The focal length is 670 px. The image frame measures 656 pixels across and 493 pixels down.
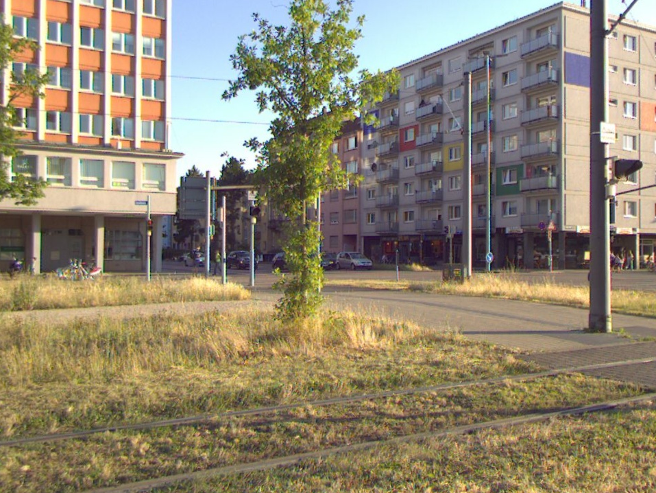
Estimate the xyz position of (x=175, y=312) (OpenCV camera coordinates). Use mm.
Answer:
(-2920, 1194, 12893)

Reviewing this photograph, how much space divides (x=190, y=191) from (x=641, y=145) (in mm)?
41348

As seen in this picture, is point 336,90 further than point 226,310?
No

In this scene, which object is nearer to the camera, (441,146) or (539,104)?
(539,104)

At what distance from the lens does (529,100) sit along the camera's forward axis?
58.1 meters

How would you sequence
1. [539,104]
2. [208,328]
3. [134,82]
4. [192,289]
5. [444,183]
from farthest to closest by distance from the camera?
[444,183] → [539,104] → [134,82] → [192,289] → [208,328]

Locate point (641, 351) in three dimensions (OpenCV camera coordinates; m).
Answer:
(4.48, 1.45, 9.65)

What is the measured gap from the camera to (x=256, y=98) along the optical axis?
9.77m

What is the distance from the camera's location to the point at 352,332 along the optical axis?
10082 mm

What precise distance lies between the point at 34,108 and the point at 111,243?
12281 millimetres

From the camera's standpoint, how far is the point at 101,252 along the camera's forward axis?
52.0 metres

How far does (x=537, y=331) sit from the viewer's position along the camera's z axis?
36.6ft

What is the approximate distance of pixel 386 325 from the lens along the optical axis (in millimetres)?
11123

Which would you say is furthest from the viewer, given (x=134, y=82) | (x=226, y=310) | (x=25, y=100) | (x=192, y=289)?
(x=134, y=82)

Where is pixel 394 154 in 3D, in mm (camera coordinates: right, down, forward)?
(7399, -9907, 75401)

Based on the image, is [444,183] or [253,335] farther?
[444,183]

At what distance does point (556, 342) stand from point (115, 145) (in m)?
40.1

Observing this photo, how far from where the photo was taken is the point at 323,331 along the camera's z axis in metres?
10.2

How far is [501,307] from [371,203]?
64232mm

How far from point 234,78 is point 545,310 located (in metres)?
8.27

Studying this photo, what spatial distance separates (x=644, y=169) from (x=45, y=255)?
5084 centimetres

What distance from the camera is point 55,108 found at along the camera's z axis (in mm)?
44240

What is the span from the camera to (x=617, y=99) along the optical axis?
58415 millimetres
